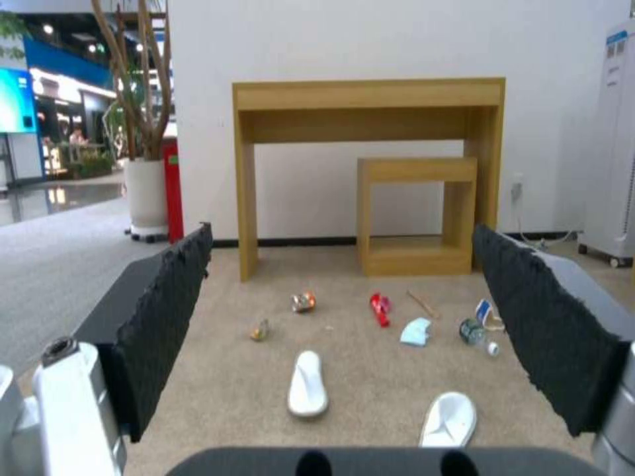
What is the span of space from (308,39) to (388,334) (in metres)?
1.620

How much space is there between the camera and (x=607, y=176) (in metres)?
1.810

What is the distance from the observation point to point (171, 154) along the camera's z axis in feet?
7.726

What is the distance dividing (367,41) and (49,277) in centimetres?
225.4

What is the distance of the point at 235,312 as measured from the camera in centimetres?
137.9

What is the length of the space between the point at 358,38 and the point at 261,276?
4.457ft

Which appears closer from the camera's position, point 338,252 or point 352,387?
point 352,387

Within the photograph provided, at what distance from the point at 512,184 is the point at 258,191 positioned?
1.845 meters

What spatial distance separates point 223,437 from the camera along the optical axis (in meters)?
0.776

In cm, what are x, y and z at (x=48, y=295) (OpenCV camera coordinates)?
(-137.4, 22.8, 158.8)

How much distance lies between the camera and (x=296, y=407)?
32.38 inches

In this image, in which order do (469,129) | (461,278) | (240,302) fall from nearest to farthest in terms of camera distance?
(240,302), (461,278), (469,129)

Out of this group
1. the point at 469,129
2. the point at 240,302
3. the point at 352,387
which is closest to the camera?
the point at 352,387

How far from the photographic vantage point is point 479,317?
125.5 cm

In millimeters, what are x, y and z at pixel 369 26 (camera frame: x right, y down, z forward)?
(345, -1059, 2119)

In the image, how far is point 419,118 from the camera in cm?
191.6

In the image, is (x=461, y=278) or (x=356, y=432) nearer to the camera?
(x=356, y=432)

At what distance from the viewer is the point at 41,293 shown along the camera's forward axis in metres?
1.606

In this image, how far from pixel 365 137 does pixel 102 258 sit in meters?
1.870

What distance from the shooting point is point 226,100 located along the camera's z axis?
2.179 m

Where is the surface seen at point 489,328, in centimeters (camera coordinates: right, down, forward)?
(65.3, 26.6, 119.6)

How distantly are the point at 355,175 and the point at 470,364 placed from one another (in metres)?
1.427
